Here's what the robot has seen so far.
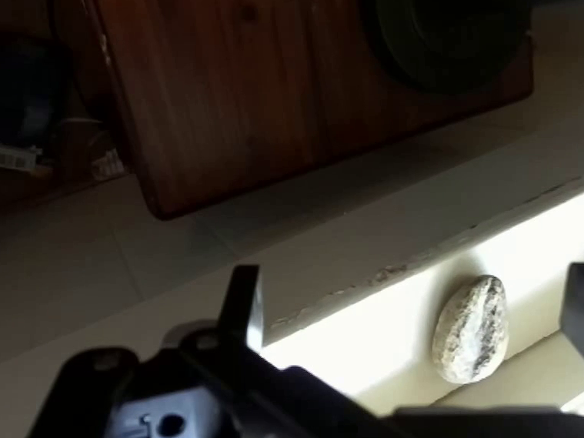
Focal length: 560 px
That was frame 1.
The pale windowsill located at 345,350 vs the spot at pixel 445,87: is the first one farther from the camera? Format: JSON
{"answer": false}
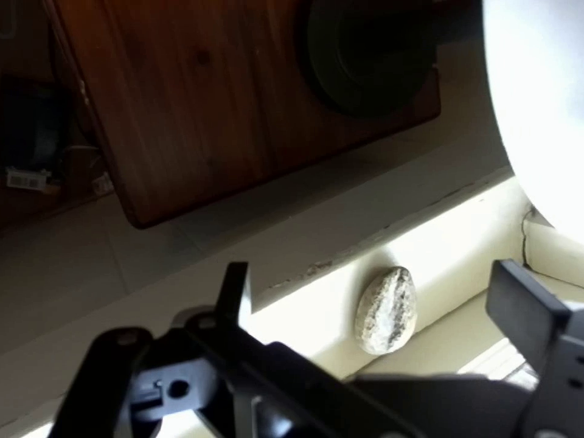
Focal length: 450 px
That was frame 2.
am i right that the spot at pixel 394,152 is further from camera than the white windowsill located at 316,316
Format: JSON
{"answer": true}
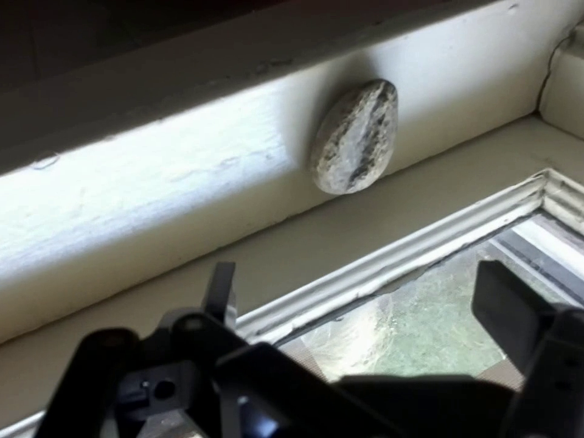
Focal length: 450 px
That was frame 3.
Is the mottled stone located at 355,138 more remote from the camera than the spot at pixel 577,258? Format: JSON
{"answer": false}
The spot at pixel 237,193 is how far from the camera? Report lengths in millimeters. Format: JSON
{"answer_mm": 224}
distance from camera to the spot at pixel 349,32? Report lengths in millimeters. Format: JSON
{"answer_mm": 214}
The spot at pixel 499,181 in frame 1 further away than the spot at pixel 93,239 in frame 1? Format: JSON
{"answer": false}
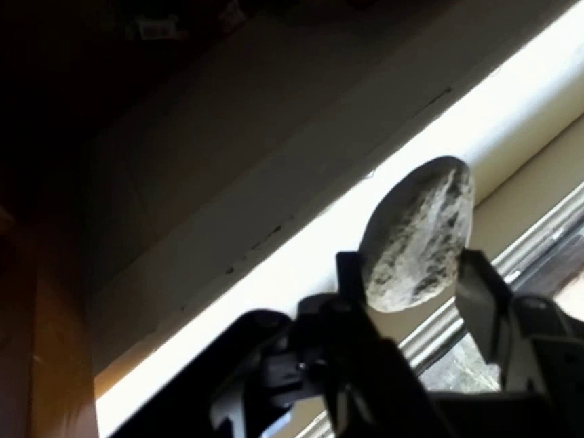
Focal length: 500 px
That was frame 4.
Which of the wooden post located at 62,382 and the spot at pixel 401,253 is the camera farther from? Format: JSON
{"answer": "wooden post located at 62,382"}
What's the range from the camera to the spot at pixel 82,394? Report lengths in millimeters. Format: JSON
{"answer_mm": 255}
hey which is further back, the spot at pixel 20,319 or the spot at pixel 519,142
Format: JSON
{"answer": "spot at pixel 519,142"}
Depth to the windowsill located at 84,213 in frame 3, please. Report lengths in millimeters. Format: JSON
{"answer_mm": 190}
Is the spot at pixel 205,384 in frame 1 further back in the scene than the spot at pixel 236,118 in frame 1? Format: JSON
{"answer": false}
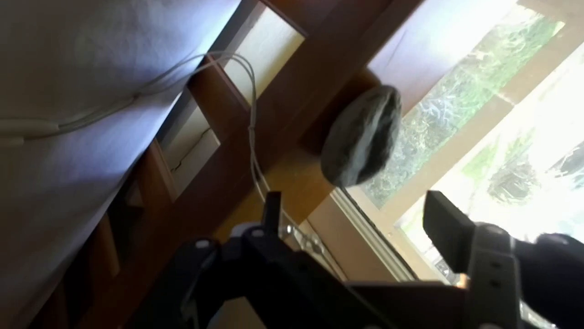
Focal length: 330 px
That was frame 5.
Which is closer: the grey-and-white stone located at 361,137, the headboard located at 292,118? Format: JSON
{"answer": "grey-and-white stone"}
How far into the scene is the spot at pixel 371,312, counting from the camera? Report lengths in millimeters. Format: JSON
{"answer_mm": 74}
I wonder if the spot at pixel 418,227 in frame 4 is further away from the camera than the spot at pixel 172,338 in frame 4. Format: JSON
{"answer": false}
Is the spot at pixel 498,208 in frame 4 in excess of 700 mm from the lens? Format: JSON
{"answer": false}
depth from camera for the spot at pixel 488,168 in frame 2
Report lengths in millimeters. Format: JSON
{"answer_mm": 357}
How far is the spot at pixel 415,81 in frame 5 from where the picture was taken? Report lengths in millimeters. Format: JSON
{"answer_mm": 188}
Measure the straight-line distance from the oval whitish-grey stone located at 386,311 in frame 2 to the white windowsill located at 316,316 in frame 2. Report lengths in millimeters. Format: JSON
{"answer_mm": 44}
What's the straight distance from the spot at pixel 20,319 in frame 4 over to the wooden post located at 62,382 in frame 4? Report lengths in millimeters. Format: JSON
{"answer_mm": 52}
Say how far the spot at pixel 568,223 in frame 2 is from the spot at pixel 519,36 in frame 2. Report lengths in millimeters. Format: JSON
{"answer_mm": 84}
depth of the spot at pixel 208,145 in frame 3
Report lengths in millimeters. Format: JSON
{"answer_mm": 200}
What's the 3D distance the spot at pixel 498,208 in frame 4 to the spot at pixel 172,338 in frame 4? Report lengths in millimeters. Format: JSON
{"answer_mm": 231}
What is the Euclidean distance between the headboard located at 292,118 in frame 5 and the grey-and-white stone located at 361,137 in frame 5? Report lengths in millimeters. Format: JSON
{"answer_mm": 53}
